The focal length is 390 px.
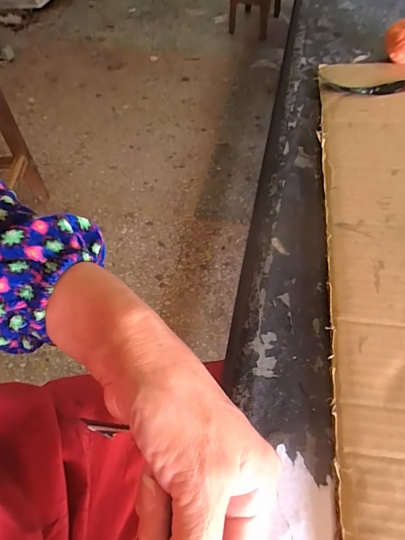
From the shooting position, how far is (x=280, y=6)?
2502mm

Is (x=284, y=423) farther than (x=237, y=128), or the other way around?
(x=237, y=128)

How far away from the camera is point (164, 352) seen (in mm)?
165

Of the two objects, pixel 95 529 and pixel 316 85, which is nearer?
pixel 95 529

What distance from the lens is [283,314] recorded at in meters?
0.297

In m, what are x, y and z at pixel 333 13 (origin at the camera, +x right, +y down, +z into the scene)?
(0.203, -0.393, 0.635)

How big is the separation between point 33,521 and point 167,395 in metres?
0.244

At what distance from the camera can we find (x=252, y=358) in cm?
27.6

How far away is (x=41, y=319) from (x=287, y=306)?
180mm

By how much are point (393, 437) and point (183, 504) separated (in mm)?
157

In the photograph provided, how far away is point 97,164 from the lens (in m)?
1.737

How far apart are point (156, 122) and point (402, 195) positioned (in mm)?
1733

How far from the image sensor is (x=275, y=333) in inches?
11.34

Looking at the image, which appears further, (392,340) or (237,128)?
(237,128)

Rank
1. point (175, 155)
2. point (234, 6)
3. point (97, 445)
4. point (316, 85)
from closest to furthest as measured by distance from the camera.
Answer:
point (97, 445) → point (316, 85) → point (175, 155) → point (234, 6)

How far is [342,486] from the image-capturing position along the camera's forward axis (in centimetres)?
21.5

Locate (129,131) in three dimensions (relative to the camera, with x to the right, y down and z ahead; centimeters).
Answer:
(-33.2, -62.4, 182.6)

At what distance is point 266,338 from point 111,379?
0.144 meters

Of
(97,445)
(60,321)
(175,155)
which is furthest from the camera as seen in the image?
(175,155)

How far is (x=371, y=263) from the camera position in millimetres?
311

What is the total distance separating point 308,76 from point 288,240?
0.930ft

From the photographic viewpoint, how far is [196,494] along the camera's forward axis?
0.444 ft

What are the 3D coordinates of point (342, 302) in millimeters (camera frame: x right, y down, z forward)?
(106, 25, 290)
